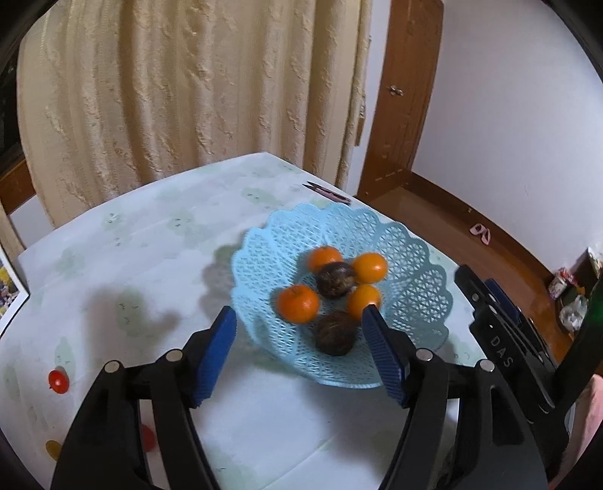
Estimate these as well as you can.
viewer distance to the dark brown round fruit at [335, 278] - 9 inches.
